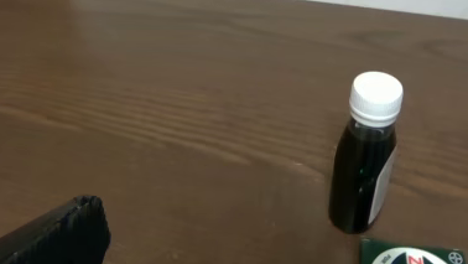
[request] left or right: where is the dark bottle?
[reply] Right
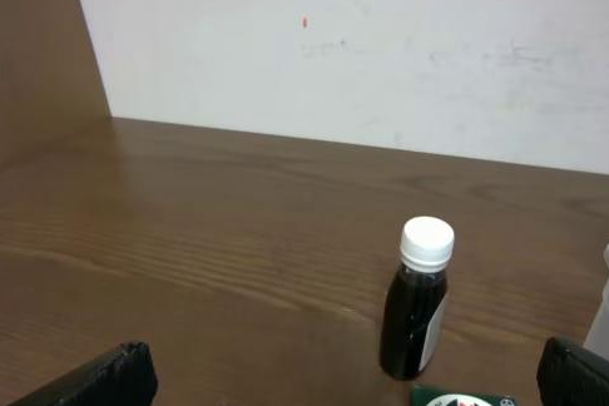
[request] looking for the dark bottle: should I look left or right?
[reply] Right
